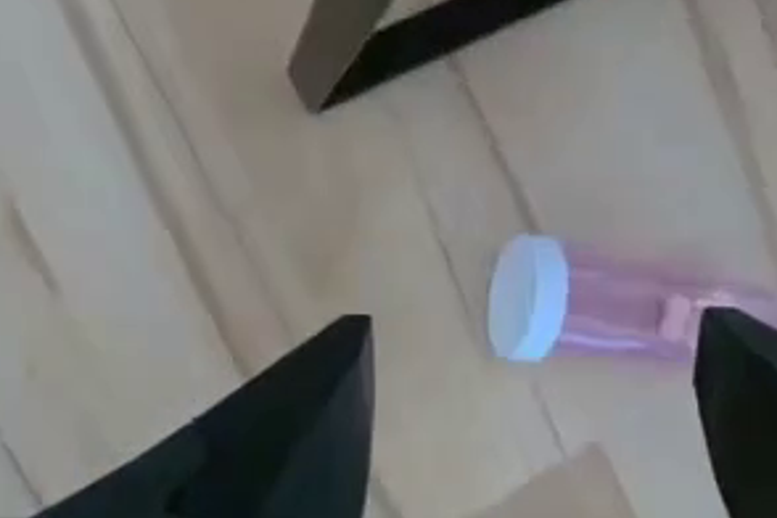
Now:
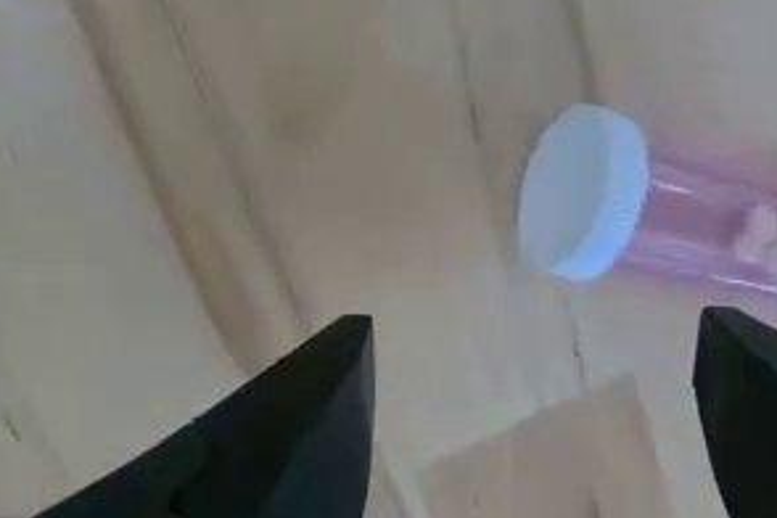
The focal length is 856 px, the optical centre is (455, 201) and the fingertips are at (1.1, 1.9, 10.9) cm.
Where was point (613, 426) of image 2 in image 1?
[594, 486]
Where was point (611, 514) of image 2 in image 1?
out of view
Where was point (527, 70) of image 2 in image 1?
[479, 217]
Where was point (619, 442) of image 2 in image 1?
[602, 501]
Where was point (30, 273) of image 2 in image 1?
[138, 404]
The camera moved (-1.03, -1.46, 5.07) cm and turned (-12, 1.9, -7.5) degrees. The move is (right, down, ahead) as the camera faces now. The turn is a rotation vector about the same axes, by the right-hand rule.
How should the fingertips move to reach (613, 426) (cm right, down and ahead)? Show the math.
In image 1: (594, 486)
Lens distortion: small
With the camera's turn undone = (594, 486) rotated by (12, -1.9, 7.5) degrees = (534, 310)
Shift in y = 310 − 426 = -116 px
Pixels from centre = 310 − 201 = 109 px
Depth = (focal length × move down − pixels from centre × move ahead) ÷ shift = (856 × (-1.46) − 109 × 5.07) ÷ (-116) = (-1249.76 − 552.63) ÷ (-116) = -1802.39 ÷ (-116) = 15.5 cm
Right of the camera = (x − centre x) × depth ÷ focal length = (613 − 455) × 15.5 ÷ 856 = 2.9 cm
Down from the camera = (y − centre y) × depth ÷ focal length = (426 − 201) × 15.5 ÷ 856 = 4.1 cm
From the fingertips = (right, down, depth) − fingertips = (2.9, 4.1, 15.5) − (1.1, 1.9, 10.9) = (1.8, 2.2, 4.6) cm
Would closing now pinch that exact spot? no
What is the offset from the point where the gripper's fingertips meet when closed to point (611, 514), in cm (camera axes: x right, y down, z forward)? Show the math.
In image 1: out of view, so can't triangulate
Depth by eye ≈ 16.0 cm
Right of the camera = (x − centre x) × depth ÷ focal length = (611 − 455) × 16.0 ÷ 856 = 2.9 cm
Down from the camera = (y − centre y) × depth ÷ focal length = (514 − 201) × 16.0 ÷ 856 = 5.9 cm
From the fingertips = (right, down, depth) − fingertips = (2.9, 5.9, 16.0) − (1.1, 1.9, 10.9) = (1.8, 4.0, 5.1) cm
Would closing now pinch that exact spot? no
